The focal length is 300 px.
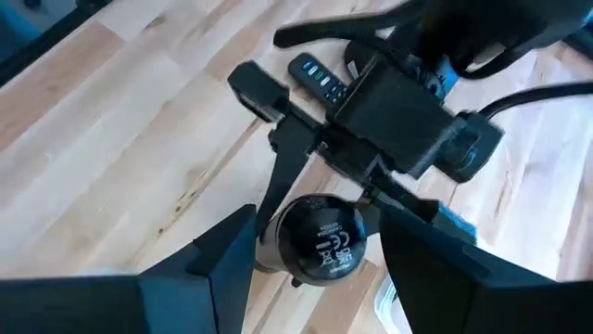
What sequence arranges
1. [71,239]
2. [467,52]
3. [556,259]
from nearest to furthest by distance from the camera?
[467,52] → [71,239] → [556,259]

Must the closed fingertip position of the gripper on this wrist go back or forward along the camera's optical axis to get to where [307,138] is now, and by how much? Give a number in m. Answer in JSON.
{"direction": "forward", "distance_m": 0.070}

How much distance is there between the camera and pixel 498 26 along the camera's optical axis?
0.137 metres

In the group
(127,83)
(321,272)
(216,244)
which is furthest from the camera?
(127,83)

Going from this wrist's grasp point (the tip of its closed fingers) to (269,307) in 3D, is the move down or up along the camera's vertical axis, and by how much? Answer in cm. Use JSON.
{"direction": "down", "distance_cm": 12.1}

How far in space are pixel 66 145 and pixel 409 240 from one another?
0.338 m

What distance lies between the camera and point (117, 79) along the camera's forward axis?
0.329 m

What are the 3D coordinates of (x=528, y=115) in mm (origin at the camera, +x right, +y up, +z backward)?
(357, 79, -454)

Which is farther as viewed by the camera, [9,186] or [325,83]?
[325,83]

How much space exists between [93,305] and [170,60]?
0.370 m

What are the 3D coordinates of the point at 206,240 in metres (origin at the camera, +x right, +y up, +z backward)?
(-0.023, -0.018, -0.074)

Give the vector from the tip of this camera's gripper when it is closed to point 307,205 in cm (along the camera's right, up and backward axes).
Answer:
(-0.6, 0.2, -2.1)

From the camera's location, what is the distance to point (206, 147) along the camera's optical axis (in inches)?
12.91

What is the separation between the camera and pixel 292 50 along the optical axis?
1.297 feet

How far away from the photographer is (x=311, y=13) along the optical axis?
0.423 m

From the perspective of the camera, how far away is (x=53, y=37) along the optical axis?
0.327 m

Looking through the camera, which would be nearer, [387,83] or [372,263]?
[387,83]

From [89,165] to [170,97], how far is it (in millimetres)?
109

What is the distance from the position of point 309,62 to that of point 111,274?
1.020ft

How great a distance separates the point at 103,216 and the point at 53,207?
0.144ft

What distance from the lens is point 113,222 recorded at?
0.930ft

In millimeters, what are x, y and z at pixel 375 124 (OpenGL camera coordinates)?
(38, 20, -144)

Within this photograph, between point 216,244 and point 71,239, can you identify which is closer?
point 216,244

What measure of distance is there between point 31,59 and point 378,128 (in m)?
0.375

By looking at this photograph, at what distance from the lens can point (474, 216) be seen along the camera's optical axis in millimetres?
383

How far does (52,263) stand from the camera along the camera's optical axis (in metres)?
0.262

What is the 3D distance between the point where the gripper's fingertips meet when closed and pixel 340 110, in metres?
0.065
